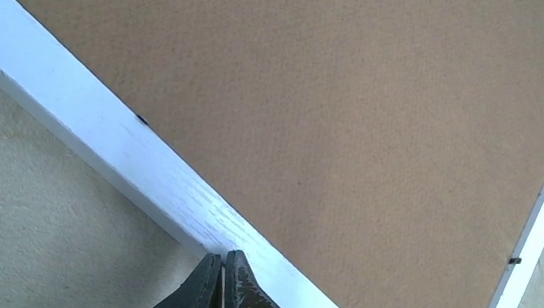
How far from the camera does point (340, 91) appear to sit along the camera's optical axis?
189 mm

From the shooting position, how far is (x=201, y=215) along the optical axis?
0.15 metres

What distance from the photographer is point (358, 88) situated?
0.19 meters

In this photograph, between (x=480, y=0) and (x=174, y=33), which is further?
(x=480, y=0)

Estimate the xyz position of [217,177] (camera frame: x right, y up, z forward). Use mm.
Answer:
(-20, -8, 155)

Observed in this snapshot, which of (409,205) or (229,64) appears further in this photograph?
(409,205)

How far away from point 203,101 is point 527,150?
207 millimetres

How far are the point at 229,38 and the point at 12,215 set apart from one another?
3.81 inches

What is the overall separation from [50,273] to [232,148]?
0.08 meters

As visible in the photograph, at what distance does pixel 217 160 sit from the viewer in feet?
0.51

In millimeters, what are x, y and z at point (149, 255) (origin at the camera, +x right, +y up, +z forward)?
(-46, -38, 158)

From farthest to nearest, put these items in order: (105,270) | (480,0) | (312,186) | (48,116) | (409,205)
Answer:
(480,0) > (409,205) > (312,186) > (105,270) > (48,116)

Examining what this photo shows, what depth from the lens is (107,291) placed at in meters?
0.15

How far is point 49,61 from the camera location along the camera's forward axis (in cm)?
12.4

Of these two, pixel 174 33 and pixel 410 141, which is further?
pixel 410 141

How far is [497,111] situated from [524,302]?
136 millimetres

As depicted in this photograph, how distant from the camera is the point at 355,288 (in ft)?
0.61

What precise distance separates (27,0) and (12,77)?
25mm

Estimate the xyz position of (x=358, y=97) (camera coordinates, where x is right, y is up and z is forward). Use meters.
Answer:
(0.038, 0.024, 0.194)

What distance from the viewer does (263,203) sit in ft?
0.54

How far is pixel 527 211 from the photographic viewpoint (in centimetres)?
26.0

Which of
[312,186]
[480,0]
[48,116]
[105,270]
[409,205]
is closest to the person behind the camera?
[48,116]

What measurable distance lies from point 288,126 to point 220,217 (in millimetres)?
47
